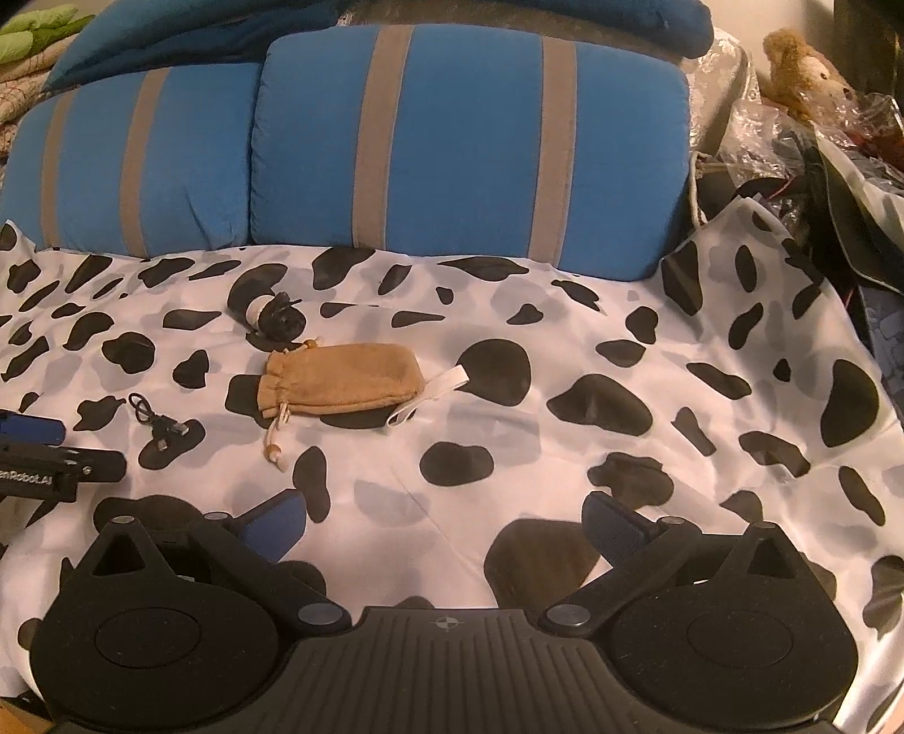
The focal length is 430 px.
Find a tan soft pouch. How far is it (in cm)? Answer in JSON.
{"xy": [343, 378], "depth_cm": 33.1}
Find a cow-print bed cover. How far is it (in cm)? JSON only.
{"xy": [713, 390], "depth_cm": 35.5}
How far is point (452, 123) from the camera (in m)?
0.433
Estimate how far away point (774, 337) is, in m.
0.347
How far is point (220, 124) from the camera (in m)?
0.451
